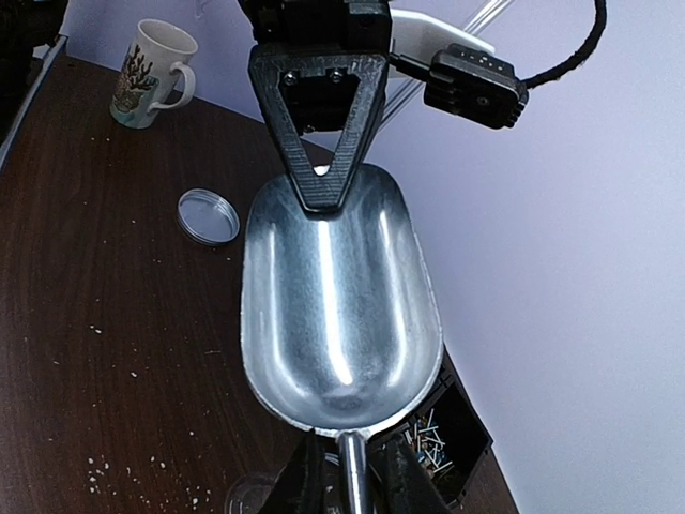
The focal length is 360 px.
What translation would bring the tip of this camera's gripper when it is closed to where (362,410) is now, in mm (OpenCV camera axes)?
(3, -8, 9)

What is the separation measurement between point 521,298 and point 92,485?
0.657 m

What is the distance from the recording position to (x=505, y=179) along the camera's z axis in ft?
2.131

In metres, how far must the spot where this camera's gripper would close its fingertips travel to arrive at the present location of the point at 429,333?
0.041

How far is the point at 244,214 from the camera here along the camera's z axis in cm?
50.4

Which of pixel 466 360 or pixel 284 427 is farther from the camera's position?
pixel 466 360

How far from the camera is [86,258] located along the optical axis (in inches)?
11.56

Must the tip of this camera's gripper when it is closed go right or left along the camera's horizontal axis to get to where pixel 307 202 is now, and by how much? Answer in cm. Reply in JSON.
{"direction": "left", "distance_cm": 1.8}

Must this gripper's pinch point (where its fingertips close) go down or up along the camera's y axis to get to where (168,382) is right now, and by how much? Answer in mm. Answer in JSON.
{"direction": "down", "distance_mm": 62}

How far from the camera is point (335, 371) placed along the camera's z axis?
0.366 feet

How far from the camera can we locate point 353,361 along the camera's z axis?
11.3 cm

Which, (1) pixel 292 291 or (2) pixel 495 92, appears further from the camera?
(2) pixel 495 92

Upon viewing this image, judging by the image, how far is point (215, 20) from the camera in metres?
0.541

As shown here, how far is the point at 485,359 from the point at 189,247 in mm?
535

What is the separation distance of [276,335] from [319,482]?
0.050 m

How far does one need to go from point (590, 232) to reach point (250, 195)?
56.6cm

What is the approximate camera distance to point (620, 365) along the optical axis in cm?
45.7

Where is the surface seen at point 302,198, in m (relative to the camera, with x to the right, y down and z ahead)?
(-0.019, -0.023, 0.148)

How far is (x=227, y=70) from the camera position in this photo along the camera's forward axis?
635 mm

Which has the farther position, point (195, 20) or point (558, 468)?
point (195, 20)

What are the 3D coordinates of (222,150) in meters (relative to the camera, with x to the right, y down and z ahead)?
(-0.206, -0.170, 0.555)

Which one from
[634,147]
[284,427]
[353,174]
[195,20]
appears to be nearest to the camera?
[353,174]

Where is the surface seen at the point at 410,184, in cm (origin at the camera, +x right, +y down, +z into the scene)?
(14.1, -15.7, 80.3)

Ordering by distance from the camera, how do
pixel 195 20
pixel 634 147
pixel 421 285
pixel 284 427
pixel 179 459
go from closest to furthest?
1. pixel 421 285
2. pixel 179 459
3. pixel 284 427
4. pixel 634 147
5. pixel 195 20

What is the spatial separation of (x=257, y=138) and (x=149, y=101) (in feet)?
0.867

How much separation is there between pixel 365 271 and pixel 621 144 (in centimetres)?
63.4

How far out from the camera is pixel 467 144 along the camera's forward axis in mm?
716
